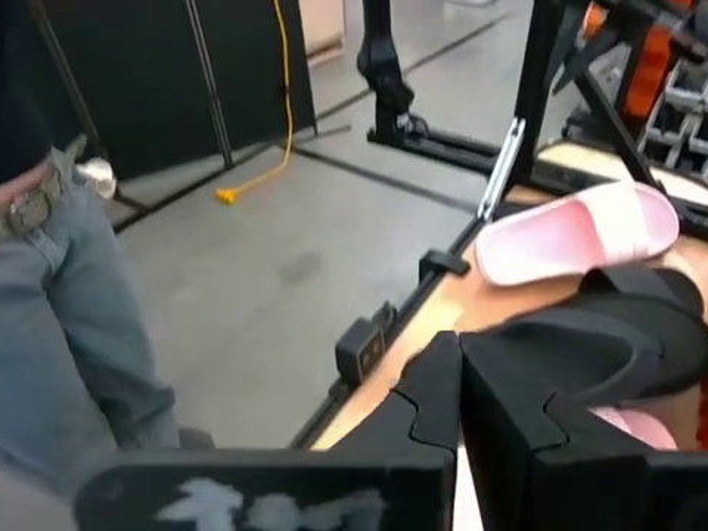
[request] How much does the pink slide at <608, 226> measure along its longest side (m)? A rough figure will do.
[reply] 0.24
[request] Planning a pinch grasp on the pink slide at <608, 226>: how wide is it (m)? A rough figure will do.
[reply] 0.09
[request] Camera-to-pink slide at <608, 226> range (m)? A rough figure will do.
[reply] 0.53
